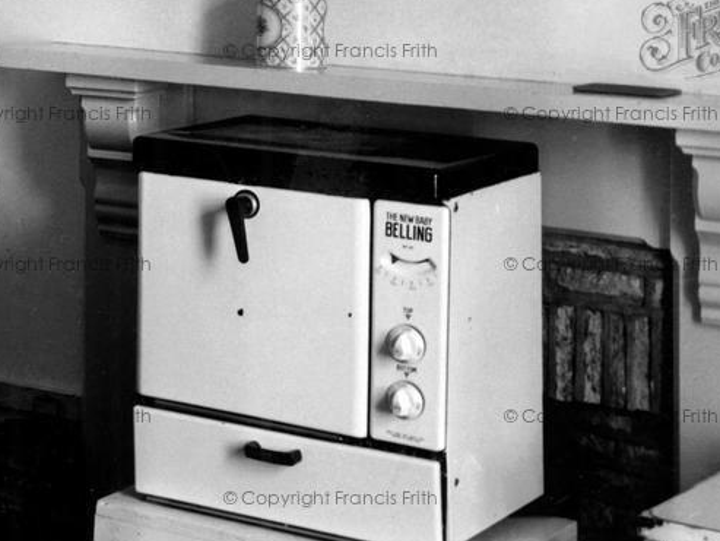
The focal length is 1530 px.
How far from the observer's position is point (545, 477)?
2522 mm

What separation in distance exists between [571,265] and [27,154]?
1.18 meters

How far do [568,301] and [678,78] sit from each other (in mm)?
398

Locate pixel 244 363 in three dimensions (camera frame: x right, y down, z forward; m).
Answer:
(-0.17, 0.14, 2.25)

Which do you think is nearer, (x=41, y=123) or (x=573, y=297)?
(x=573, y=297)

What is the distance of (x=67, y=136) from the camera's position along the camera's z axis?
296cm

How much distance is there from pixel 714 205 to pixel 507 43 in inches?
17.2

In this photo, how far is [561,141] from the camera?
2410mm

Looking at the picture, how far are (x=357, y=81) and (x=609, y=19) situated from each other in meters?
0.40

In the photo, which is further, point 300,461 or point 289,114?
point 289,114

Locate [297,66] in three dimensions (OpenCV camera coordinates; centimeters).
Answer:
(-10, -33, 249)

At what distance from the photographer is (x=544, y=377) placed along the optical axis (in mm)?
2484

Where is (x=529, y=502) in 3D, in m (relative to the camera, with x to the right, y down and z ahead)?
(0.26, 0.36, 2.38)

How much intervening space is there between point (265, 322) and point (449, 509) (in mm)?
377

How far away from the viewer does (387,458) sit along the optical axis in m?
2.16

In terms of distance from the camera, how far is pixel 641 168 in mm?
2343

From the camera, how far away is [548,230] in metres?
2.45

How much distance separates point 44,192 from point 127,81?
17.5 inches

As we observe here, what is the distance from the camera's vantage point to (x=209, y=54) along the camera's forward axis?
2730 millimetres

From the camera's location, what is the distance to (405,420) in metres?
2.14

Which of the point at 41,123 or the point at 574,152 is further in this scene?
the point at 41,123
